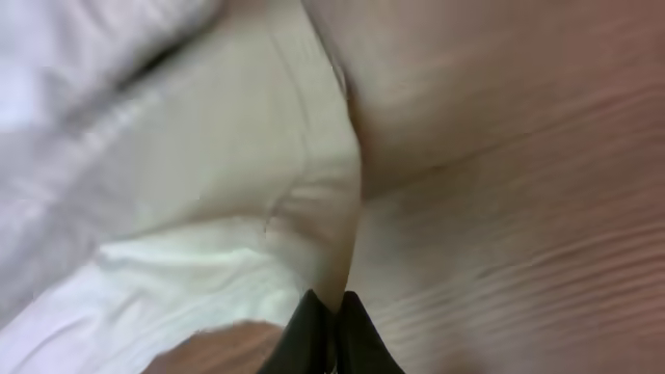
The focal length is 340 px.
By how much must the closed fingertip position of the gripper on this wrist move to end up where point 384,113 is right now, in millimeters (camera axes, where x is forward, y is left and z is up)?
(153, -41, 88)

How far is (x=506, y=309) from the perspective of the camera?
0.879 feet

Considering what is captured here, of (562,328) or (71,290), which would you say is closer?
(562,328)

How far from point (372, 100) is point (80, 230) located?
27.5 cm

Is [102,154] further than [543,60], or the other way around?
[102,154]

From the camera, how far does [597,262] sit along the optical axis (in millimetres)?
247

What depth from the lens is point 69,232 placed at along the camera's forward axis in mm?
297

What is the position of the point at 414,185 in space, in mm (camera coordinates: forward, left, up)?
(256, -64, 0)

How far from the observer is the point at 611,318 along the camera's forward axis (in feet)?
0.84

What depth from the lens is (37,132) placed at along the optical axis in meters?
0.29

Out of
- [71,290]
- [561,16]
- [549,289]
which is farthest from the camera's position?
[71,290]

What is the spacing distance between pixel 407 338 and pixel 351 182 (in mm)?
147

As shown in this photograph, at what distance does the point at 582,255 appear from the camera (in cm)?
24.8

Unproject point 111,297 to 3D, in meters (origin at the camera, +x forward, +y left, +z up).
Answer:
(0.294, 0.192, -0.099)

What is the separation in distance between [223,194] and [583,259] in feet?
0.91

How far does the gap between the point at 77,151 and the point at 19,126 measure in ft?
0.19

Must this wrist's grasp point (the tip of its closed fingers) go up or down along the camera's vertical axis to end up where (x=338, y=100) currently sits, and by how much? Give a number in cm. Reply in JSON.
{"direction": "up", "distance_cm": 9.6}

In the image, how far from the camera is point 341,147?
0.25m

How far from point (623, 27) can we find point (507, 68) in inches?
2.74

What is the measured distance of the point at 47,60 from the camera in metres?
0.27

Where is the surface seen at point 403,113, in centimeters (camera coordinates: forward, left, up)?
(24.5, -5.4, 5.2)

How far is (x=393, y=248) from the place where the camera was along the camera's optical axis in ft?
0.89

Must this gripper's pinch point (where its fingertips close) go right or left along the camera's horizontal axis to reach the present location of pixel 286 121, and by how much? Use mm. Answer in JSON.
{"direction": "left", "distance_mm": 31}

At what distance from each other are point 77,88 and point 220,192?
145 millimetres

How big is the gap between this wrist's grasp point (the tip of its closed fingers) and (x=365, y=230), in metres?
0.18

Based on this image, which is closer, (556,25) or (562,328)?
(556,25)

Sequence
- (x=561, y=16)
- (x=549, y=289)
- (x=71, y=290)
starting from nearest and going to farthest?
(x=561, y=16), (x=549, y=289), (x=71, y=290)
